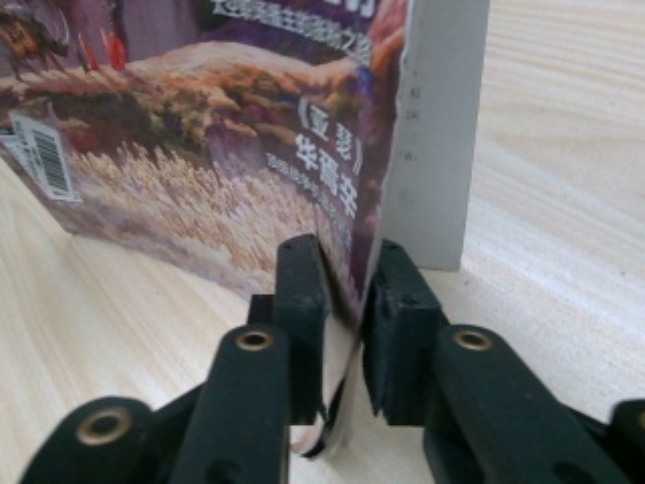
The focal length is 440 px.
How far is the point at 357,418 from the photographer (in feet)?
0.45

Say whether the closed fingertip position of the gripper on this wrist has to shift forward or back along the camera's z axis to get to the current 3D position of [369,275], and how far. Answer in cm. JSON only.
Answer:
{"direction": "back", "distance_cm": 3.0}

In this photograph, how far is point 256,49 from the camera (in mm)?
77

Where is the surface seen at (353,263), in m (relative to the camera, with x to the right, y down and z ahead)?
(0.006, 0.004, 0.085)

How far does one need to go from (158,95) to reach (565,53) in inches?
7.73

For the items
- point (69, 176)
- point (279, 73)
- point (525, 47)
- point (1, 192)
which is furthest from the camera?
point (1, 192)

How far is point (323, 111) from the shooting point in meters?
0.08

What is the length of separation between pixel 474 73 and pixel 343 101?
5.3cm

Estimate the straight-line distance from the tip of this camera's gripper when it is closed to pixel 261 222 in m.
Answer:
0.02

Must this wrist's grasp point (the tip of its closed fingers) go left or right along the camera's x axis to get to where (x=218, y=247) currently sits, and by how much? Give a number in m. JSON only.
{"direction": "left", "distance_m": 0.040}

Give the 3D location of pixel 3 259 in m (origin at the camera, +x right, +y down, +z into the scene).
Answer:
(-0.164, 0.009, 0.214)

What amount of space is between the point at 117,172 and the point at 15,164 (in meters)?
0.07

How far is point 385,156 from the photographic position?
0.225ft

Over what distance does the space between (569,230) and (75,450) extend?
16.1cm

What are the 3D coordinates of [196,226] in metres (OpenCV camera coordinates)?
(-0.045, -0.005, 0.153)

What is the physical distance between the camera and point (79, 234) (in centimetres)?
21.1

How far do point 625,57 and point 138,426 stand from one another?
24.0 centimetres

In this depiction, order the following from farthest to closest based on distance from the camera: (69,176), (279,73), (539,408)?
1. (69,176)
2. (279,73)
3. (539,408)

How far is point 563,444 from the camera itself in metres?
0.05

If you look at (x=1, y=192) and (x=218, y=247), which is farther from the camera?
(x=1, y=192)

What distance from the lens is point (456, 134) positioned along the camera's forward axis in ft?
0.39

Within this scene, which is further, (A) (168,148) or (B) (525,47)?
(B) (525,47)

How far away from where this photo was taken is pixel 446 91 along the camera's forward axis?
112 millimetres

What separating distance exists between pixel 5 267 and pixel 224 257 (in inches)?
5.31

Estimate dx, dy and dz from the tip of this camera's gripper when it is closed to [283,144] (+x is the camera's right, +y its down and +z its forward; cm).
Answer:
(-1.0, -2.6, -2.5)

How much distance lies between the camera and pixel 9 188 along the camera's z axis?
248mm
